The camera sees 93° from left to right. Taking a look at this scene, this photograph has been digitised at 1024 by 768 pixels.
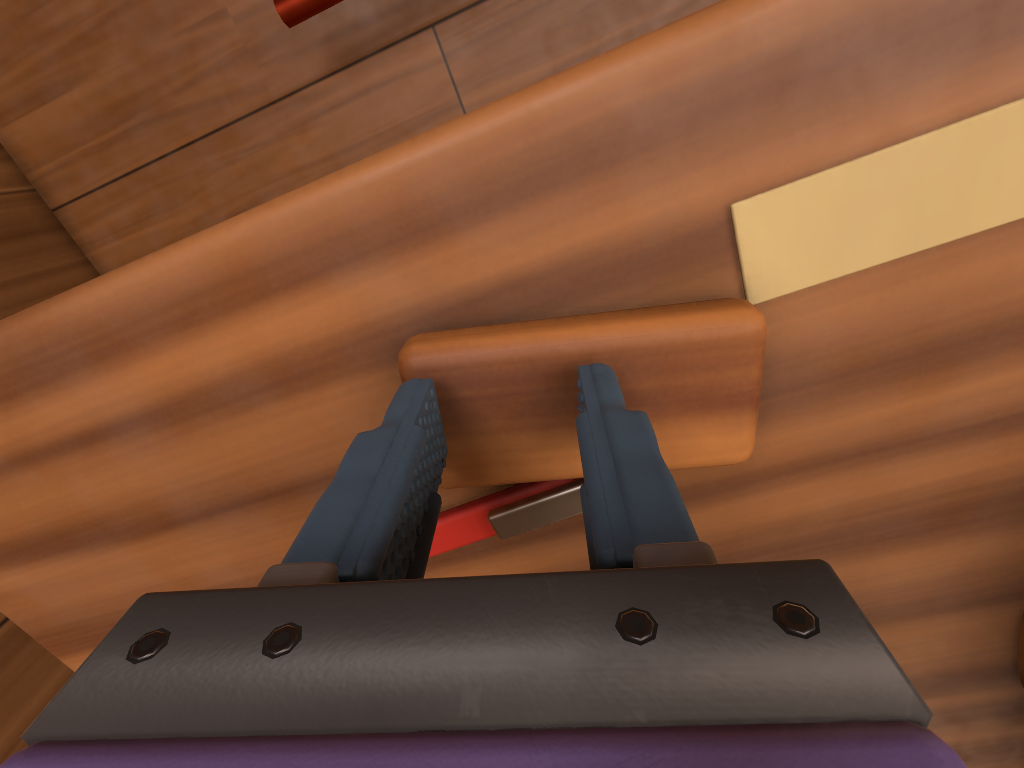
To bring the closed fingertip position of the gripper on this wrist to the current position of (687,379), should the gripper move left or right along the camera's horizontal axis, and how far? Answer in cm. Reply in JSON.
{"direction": "right", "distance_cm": 5.7}

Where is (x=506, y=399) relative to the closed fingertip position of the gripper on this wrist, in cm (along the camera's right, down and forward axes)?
(-0.1, -0.3, 0.7)

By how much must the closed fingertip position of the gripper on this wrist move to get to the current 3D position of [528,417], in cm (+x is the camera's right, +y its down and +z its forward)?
(0.6, 0.3, 1.0)

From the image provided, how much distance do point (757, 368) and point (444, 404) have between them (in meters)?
0.10

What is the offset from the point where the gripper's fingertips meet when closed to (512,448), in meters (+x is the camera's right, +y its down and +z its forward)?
(0.001, 0.014, 0.016)

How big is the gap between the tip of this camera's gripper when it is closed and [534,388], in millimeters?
12

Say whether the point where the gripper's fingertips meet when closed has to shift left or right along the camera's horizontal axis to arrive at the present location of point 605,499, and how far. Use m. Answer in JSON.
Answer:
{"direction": "right", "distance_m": 0.018}

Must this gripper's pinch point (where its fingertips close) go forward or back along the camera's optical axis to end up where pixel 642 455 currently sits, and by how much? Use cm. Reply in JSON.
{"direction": "back", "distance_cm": 5.2}

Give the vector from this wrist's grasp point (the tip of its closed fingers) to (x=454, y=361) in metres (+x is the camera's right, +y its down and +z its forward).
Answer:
(-0.018, -0.016, 0.002)

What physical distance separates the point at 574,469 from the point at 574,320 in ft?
0.17

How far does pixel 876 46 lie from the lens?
0.433 feet

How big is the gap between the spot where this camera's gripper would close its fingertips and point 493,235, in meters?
0.06

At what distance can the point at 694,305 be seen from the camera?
155 millimetres

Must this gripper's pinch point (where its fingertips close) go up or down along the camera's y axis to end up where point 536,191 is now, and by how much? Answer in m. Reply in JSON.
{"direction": "up", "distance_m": 0.068}

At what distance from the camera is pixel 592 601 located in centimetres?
6.0

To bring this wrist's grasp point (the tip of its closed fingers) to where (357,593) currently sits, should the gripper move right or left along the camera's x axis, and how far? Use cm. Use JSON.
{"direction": "left", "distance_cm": 2.0}

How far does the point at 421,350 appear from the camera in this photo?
0.515 ft

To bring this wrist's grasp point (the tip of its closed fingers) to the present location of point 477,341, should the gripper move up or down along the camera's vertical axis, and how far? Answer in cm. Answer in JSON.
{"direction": "up", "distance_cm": 2.2}

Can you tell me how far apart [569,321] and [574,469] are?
0.173 ft

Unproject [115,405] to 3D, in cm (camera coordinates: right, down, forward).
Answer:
(-15.7, 0.9, 19.3)
